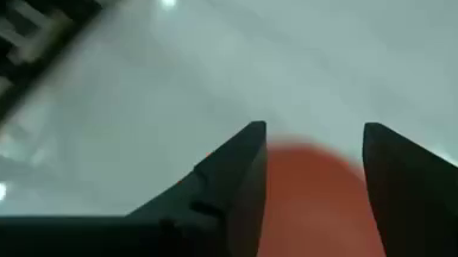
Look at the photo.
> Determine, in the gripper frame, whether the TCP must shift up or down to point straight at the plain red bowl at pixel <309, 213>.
down
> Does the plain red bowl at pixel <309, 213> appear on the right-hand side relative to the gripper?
yes
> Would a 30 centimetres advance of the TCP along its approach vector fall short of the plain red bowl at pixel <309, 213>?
no
